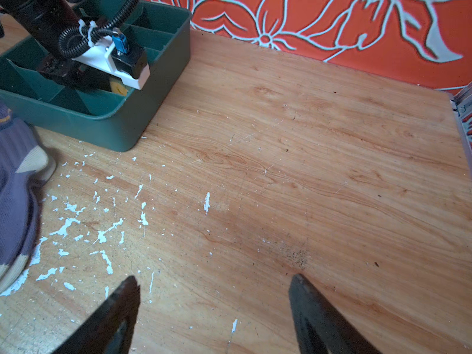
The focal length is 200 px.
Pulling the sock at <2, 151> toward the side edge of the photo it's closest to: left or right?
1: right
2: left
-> 2
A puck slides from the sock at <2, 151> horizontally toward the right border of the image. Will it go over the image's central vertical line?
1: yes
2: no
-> 1
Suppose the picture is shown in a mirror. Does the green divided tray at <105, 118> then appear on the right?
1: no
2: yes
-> 2
